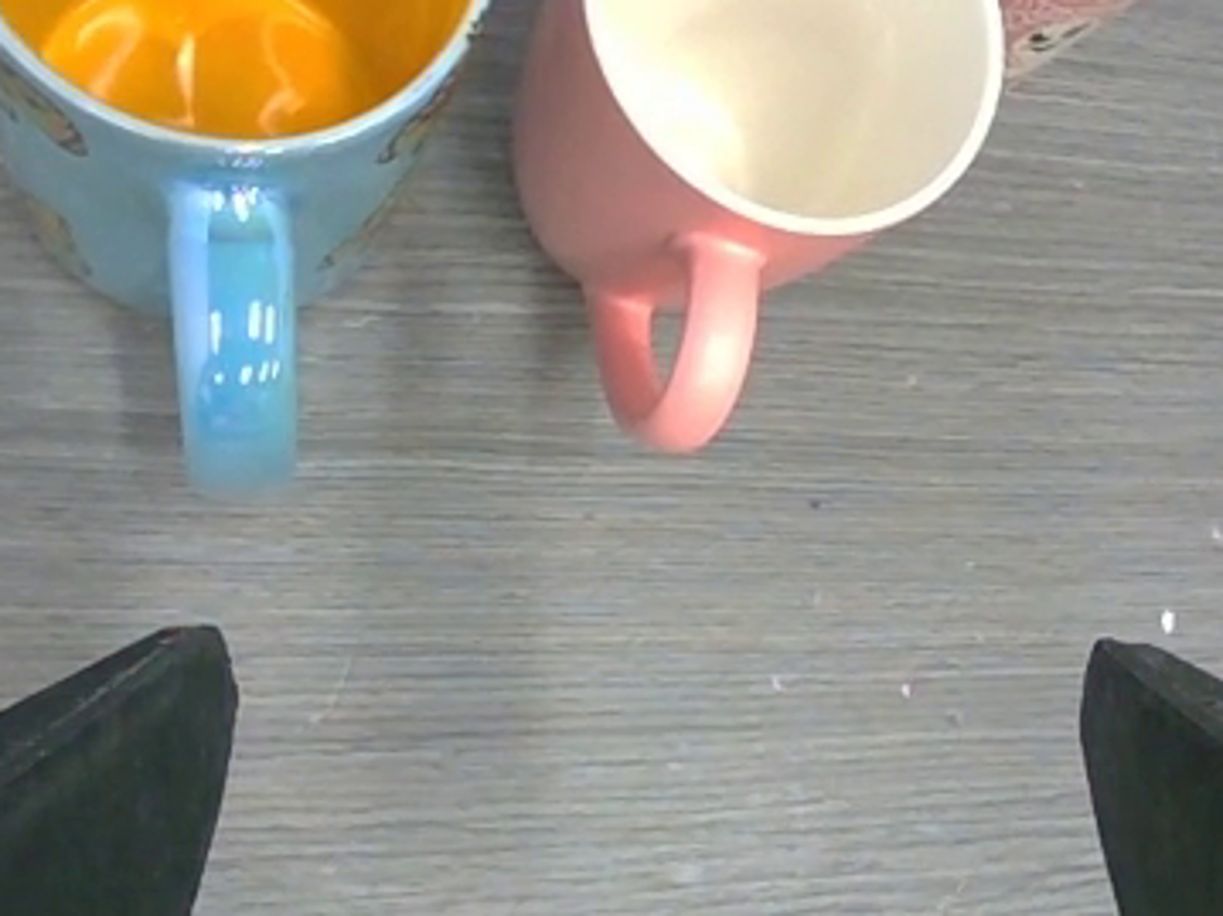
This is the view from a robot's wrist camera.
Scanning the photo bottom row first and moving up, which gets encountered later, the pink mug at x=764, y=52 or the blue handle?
the pink mug

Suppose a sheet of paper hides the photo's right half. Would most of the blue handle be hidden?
no

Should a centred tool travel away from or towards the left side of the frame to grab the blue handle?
towards

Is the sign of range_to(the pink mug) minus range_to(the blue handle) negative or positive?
positive

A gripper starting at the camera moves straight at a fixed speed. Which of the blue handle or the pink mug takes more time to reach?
the pink mug

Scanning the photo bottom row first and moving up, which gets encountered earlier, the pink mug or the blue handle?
the blue handle

